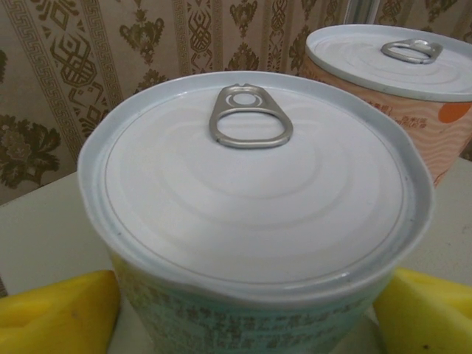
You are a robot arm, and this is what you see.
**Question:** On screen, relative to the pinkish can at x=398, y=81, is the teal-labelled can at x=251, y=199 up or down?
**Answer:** down

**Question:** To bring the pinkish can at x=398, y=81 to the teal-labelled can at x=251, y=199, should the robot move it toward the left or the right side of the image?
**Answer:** left

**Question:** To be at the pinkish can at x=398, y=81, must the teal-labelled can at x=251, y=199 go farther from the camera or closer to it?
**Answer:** farther

